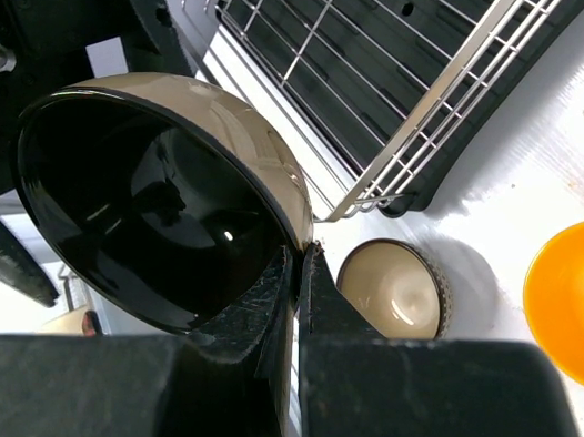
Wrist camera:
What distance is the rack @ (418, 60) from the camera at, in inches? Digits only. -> 15.5
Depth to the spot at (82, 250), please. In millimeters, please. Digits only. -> 186
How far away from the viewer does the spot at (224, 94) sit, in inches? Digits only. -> 5.5
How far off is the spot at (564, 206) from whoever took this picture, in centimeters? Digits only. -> 32.7
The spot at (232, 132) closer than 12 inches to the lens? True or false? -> True
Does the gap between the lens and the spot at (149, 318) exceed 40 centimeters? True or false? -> False
